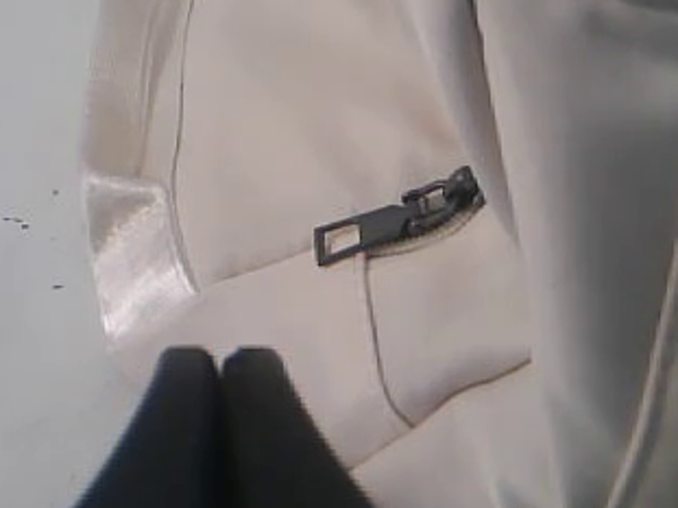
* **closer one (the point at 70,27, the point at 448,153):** the point at 448,153
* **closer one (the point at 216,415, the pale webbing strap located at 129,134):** the point at 216,415
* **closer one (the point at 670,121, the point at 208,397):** the point at 208,397
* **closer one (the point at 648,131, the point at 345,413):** the point at 648,131
